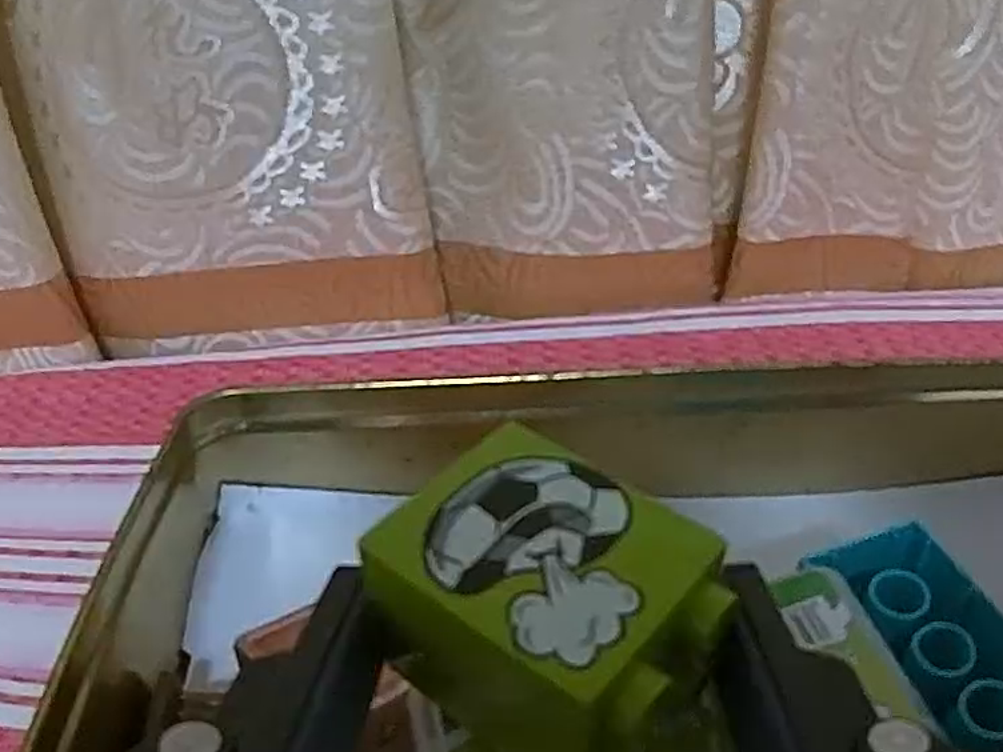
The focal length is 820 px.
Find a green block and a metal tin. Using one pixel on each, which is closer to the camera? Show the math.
Green block: at (555, 603), depth ≈ 9.6 cm
Metal tin: at (807, 428), depth ≈ 22.1 cm
Compare the depths: 9.6 < 22.1
Closer: green block
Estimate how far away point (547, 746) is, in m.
0.097
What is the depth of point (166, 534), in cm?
17.4
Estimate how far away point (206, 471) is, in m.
0.198
